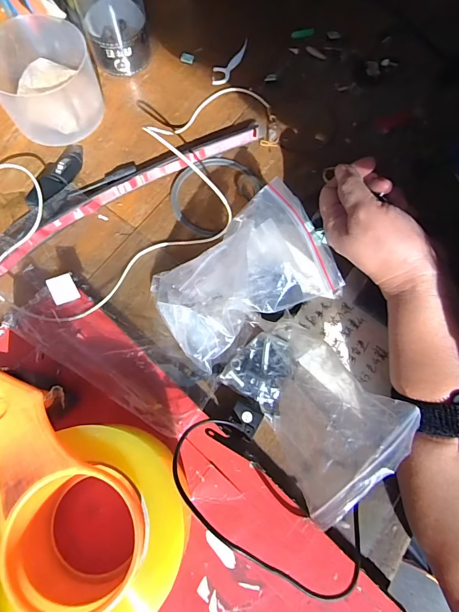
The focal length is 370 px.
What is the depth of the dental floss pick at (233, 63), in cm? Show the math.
Endpoints: (247, 39), (212, 85)
Physical span ≈ 6.4 cm
Span in the image = √((247 − 212)² + (85 − 39)²) = 58 px
Depth = focal length × physical span / span in the image = 370 × 6.4 / 58 = 40.8 cm
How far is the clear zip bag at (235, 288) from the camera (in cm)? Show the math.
Endpoints: (165, 324), (315, 230)
Physical span ≈ 14.3 cm
Span in the image = √((315 − 165)² + (324 − 230)²) = 177 px
Depth = focal length × physical span / span in the image = 370 × 14.3 / 177 = 29.9 cm
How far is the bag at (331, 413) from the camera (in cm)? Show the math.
Endpoints: (253, 338), (380, 482)
Physical span ≈ 13.5 cm
Span in the image = √((380 − 253)² + (482 − 338)²) = 192 px
Depth = focal length × physical span / span in the image = 370 × 13.5 / 192 = 26.0 cm
